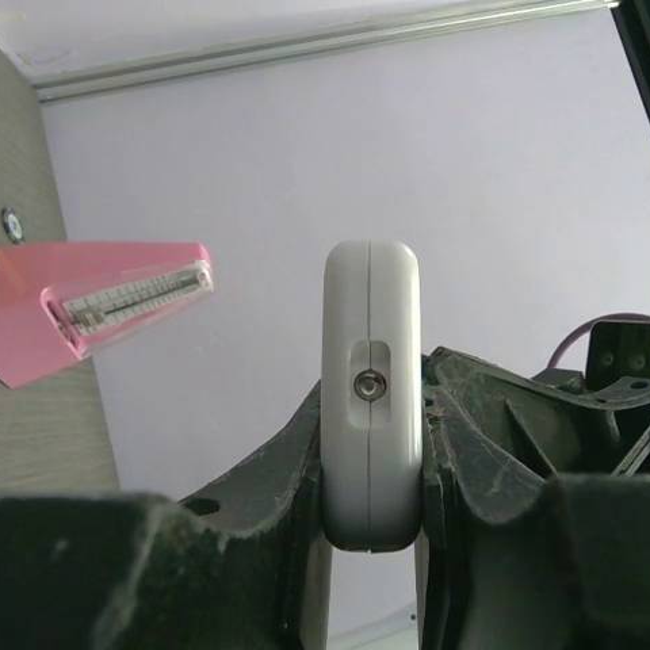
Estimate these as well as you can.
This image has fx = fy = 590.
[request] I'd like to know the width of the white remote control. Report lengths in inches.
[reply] 0.7 in
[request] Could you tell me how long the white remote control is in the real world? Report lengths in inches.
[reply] 2.0 in
